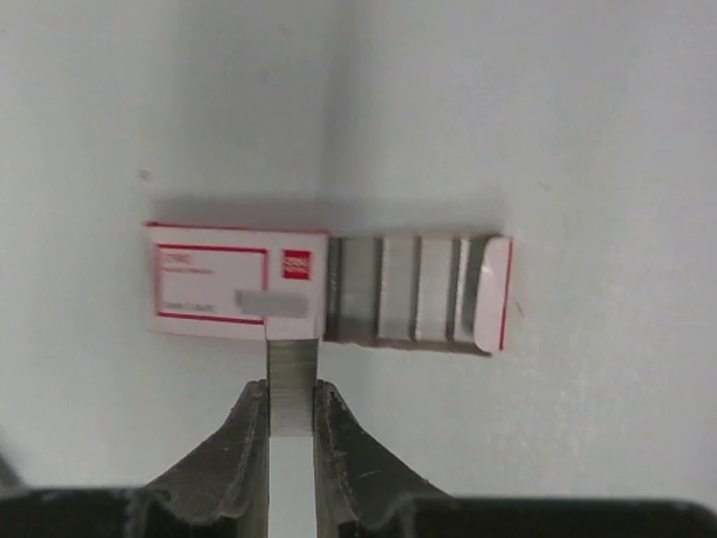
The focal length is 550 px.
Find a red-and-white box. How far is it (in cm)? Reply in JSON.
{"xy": [240, 284], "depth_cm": 19.3}
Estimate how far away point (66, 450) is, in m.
0.234
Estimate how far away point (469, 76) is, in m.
0.175
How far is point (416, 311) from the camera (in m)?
0.187
